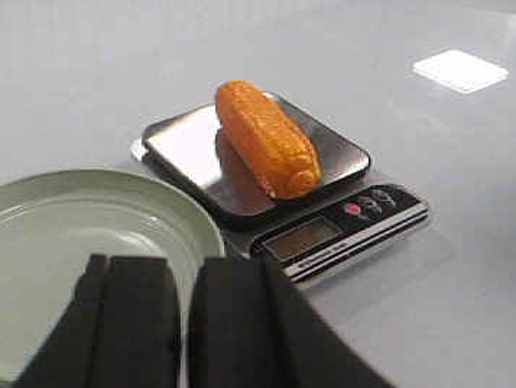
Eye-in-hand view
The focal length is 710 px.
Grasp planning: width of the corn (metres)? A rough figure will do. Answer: approximately 0.04 meters
